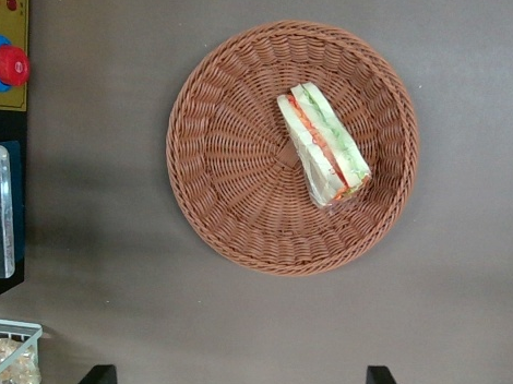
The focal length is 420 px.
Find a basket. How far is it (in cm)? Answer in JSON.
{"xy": [241, 166], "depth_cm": 53.8}
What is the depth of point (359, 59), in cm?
46.2
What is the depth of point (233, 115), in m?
0.522
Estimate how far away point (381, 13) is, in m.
0.495
